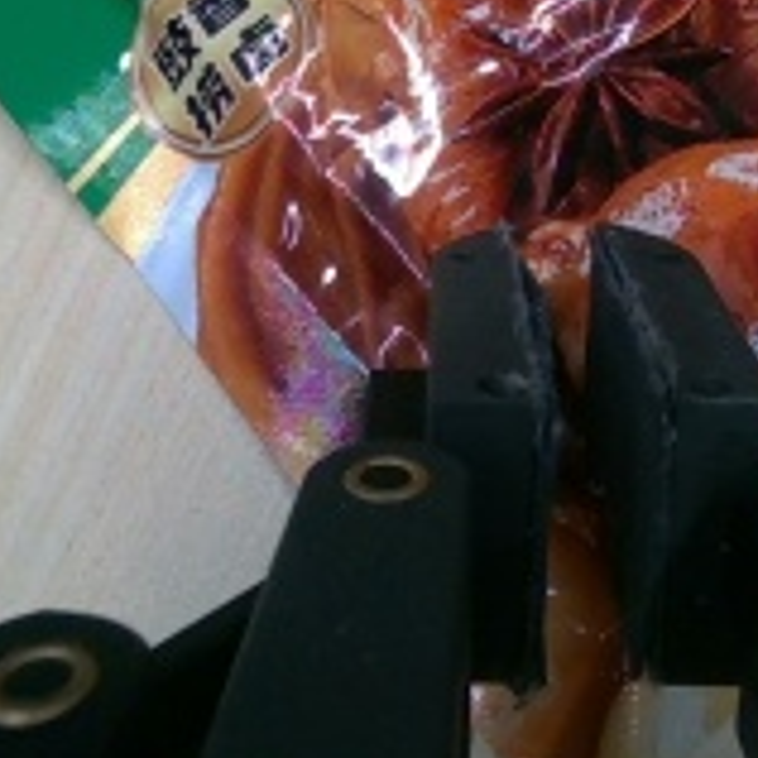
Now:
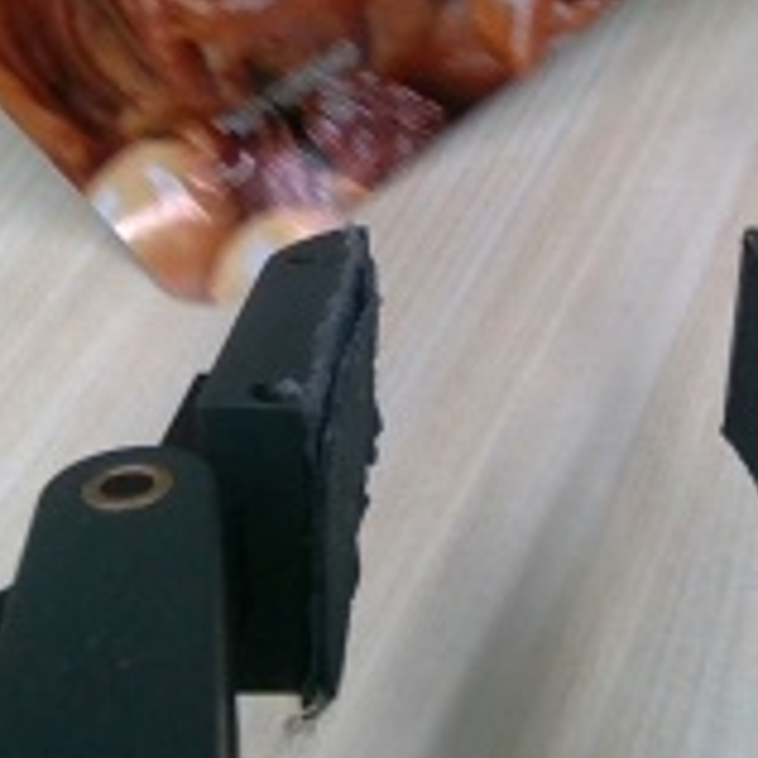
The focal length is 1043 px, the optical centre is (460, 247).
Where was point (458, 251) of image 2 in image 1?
hidden
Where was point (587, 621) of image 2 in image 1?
out of view
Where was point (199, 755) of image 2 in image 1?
on the gripper
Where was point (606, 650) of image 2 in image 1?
out of view
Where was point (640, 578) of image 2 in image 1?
out of view
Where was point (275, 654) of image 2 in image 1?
on the gripper
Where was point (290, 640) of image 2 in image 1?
on the gripper
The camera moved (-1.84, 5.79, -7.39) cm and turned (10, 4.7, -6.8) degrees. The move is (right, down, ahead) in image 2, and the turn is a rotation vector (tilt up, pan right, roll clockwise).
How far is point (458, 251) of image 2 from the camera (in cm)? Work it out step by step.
Same point in image 1: hidden, so can't triangulate
Depth by eye ≈ 17.3 cm
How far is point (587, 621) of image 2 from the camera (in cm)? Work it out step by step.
Same point in image 1: out of view, so can't triangulate
Depth by eye ≈ 14.2 cm
